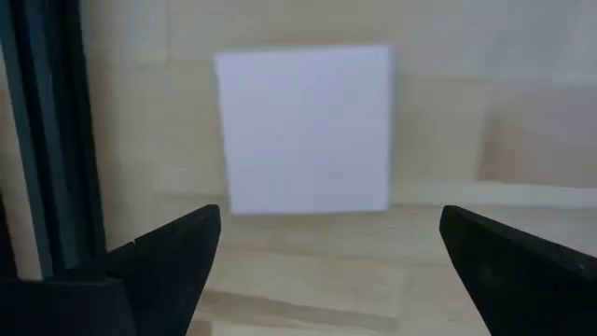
- Would the dark table frame rail at pixel (42, 140) remain out ahead of the end effector after it moves 0.089 m forward?
- No.
- what correction lines the end effector up with the dark table frame rail at pixel (42, 140)? horizontal and vertical
Report lengths in meters.
- Left by 0.135 m, up by 0.020 m.
